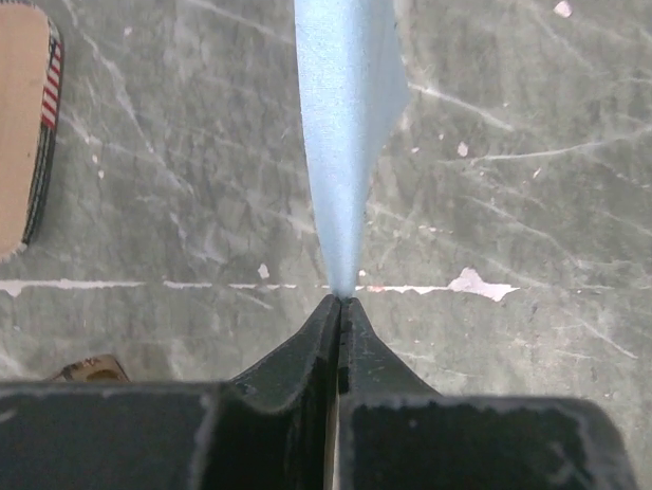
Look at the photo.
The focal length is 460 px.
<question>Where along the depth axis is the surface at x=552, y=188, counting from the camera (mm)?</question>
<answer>265 millimeters.</answer>
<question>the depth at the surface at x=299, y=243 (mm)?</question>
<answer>283 millimeters.</answer>
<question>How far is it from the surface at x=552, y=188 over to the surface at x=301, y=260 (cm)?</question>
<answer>15.8 centimeters.</answer>
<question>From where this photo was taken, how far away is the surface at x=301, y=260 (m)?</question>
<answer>0.282 meters.</answer>
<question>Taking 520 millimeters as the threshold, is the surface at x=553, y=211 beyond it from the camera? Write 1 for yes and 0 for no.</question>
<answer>0</answer>
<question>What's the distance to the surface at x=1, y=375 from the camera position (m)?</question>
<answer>0.302 meters.</answer>
